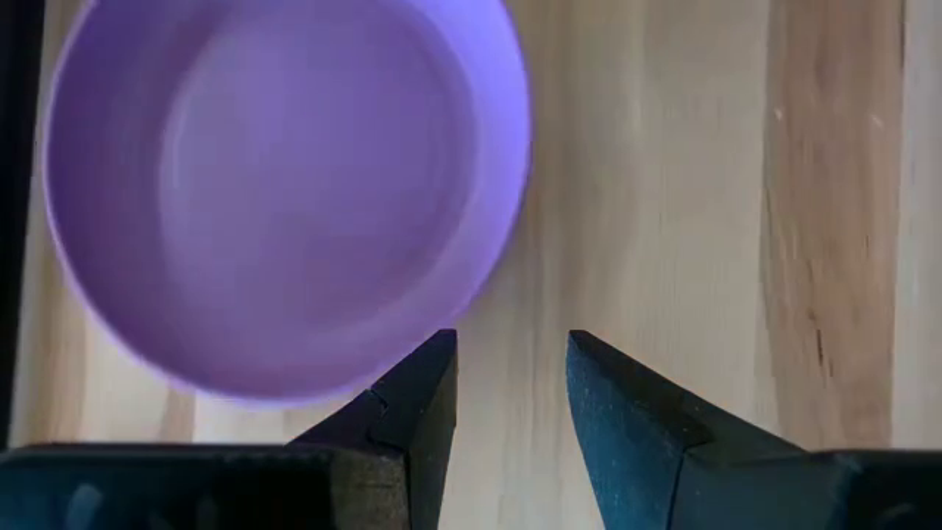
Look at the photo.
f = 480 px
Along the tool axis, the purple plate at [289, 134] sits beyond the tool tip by 11.1 centimeters.
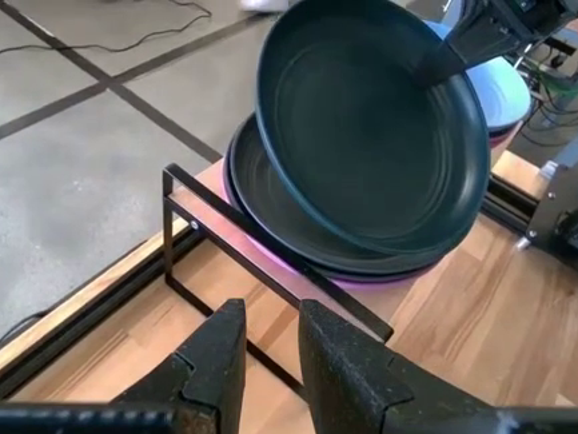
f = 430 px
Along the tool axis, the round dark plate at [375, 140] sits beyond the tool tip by 25.7 centimeters.
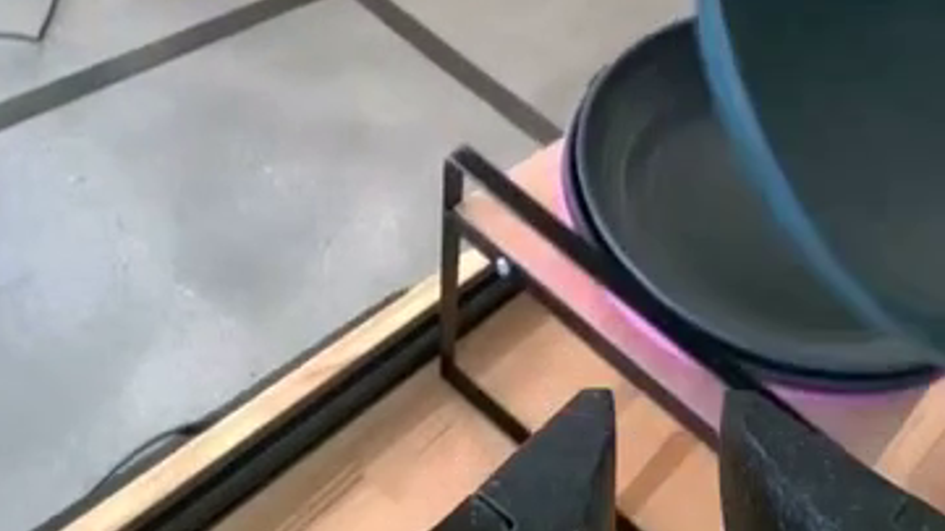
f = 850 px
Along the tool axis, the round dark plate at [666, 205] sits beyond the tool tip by 24.0 centimeters.
